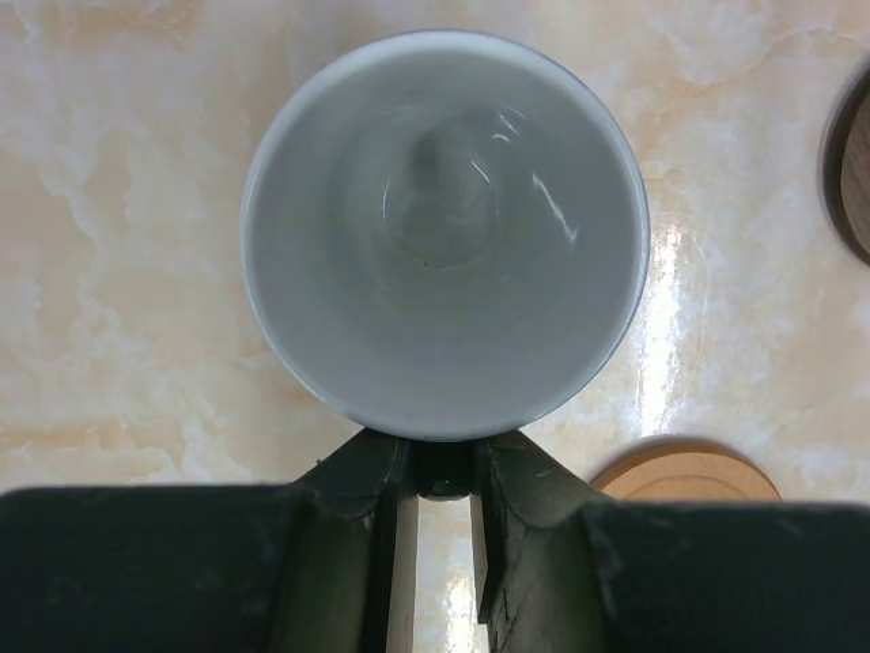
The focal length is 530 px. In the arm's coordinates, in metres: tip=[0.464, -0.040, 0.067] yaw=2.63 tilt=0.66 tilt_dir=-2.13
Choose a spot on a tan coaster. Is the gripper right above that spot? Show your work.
Tan coaster: pixel (687, 470)
Going straight down, the gripper lands at: (445, 395)
Error right in the image ≈ 0.094 m
Error up in the image ≈ -0.046 m
Image right, in the arm's axes = (cos(yaw), sin(yaw)) = (cos(2.63), sin(2.63)) = (-0.872, 0.490)
Image up, in the arm's axes = (-sin(yaw), cos(yaw)) = (-0.490, -0.872)
Move = error right * image right + error up * image up = 0.094 * (-0.872, 0.490) + (-0.046) * (-0.490, -0.872) = (-0.059, 0.086) m
Target = tip + move = (0.464, -0.040) + (-0.059, 0.086) = (0.405, 0.046) m
Distance to move = sqrt((-0.059)^2 + 0.086^2) = 0.104 m
Lined up (within 0.02 m)? 0.104 >= 0.02, so no
